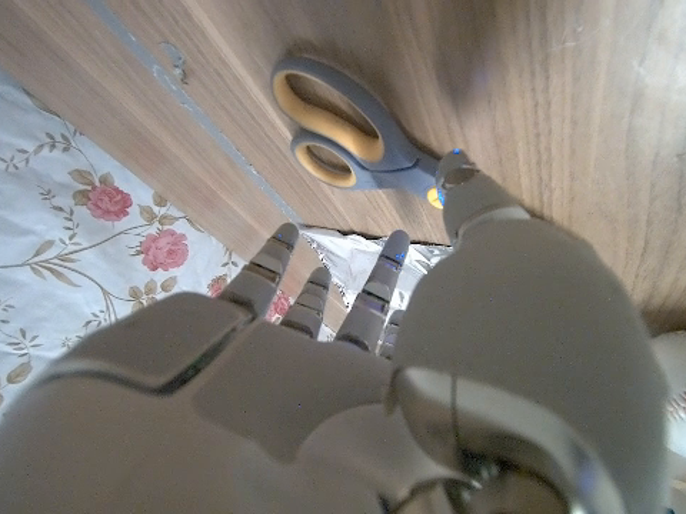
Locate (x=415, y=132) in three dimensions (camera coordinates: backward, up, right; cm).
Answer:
(-16.7, 6.1, 3.9)

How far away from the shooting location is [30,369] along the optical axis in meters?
0.431

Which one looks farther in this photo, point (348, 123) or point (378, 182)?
point (378, 182)

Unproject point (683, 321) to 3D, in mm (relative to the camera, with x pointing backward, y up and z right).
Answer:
(-182, -39, 221)

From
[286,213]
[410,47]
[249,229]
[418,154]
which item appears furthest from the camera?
[249,229]

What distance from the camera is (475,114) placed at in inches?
5.54

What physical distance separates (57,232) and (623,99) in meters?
0.550

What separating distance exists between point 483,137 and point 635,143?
0.059 metres

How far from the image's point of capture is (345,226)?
29.6 centimetres

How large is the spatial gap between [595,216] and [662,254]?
0.042 meters

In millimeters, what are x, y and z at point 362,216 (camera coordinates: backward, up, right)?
(-266, 31, 17)

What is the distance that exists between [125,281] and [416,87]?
490 mm

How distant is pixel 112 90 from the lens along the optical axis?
0.954ft

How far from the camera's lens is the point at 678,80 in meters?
0.094

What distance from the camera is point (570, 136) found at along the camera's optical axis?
0.415 feet

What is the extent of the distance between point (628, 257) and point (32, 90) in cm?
55.2

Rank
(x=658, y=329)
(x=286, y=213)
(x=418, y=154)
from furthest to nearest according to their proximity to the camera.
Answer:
(x=286, y=213), (x=658, y=329), (x=418, y=154)

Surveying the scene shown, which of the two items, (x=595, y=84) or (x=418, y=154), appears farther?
(x=418, y=154)

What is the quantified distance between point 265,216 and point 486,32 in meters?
0.293

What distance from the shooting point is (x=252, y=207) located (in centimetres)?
36.4

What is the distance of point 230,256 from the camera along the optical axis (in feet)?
1.931

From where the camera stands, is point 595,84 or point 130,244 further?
point 130,244

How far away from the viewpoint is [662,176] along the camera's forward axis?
120mm
